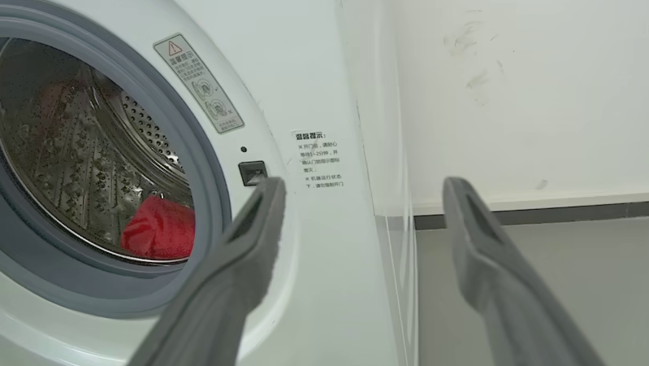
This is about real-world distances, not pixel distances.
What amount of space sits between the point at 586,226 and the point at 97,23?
101.9cm

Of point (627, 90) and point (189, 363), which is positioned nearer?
point (189, 363)

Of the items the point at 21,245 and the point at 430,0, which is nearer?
the point at 21,245

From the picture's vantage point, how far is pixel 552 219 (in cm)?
93.5

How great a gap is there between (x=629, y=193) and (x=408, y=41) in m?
0.619

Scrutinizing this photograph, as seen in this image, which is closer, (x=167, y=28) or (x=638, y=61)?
(x=167, y=28)

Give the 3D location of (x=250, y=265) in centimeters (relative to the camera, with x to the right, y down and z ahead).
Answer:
(-1.5, 1.7, 8.5)

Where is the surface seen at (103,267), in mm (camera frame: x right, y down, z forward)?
(-285, 109, 540)

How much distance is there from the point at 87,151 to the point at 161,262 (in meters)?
0.342

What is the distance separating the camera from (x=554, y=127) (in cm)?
83.3

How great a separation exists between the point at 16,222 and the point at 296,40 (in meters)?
0.456

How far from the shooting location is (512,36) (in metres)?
0.768

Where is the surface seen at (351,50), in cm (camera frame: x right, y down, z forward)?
(1.9, -9.3, 27.6)

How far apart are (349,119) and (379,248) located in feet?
0.385

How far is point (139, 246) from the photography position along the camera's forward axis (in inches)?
24.09

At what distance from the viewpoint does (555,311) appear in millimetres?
68

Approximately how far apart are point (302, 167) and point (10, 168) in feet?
1.427

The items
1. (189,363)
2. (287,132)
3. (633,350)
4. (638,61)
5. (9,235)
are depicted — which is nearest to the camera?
(189,363)

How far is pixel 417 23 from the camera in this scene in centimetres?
80.4

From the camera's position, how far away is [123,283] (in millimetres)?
511

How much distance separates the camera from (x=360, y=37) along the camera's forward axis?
0.316m

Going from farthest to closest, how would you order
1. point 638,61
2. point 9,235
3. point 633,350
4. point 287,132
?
point 638,61 > point 633,350 > point 9,235 > point 287,132

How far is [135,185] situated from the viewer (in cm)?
80.1
